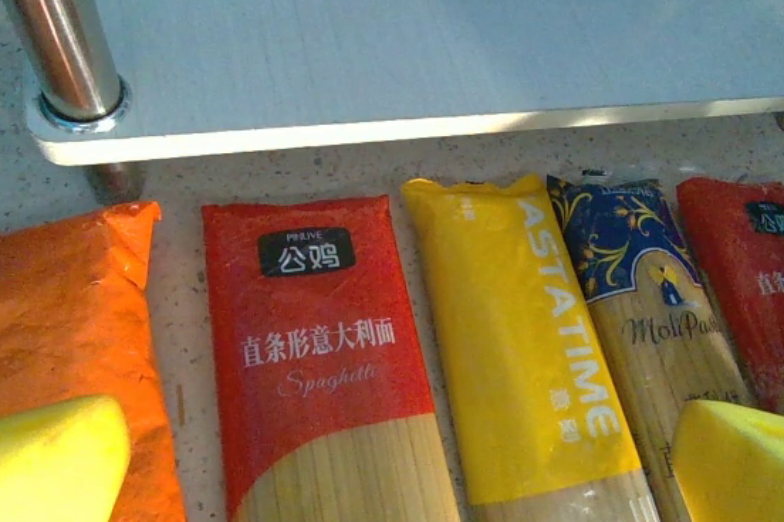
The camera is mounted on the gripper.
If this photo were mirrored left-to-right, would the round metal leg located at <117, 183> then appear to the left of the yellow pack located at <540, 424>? no
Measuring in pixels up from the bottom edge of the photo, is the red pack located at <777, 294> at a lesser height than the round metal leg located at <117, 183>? yes
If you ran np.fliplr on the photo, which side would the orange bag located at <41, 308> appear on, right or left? right
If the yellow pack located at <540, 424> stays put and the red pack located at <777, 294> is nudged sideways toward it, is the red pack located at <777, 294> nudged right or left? left
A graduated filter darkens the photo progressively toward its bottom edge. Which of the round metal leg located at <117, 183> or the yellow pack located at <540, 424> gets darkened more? the yellow pack
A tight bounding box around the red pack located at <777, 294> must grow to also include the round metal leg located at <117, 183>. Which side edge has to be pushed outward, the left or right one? left
